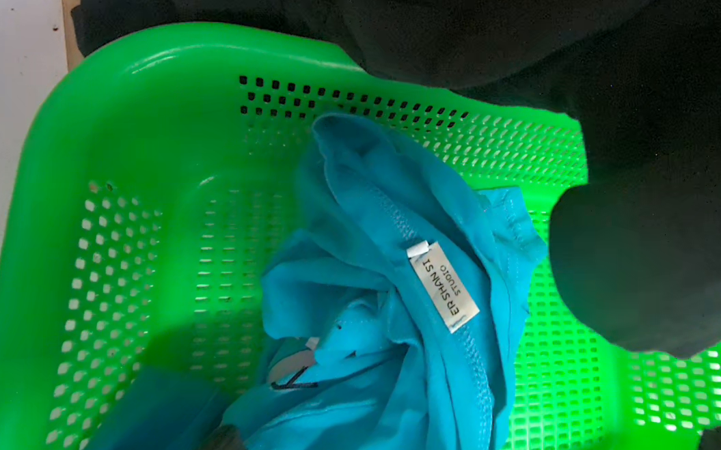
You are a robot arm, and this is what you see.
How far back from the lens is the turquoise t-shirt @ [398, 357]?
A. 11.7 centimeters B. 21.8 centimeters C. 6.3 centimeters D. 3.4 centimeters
B
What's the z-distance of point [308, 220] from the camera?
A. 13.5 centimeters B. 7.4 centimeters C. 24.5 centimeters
C
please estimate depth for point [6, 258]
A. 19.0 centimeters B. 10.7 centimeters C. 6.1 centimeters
A
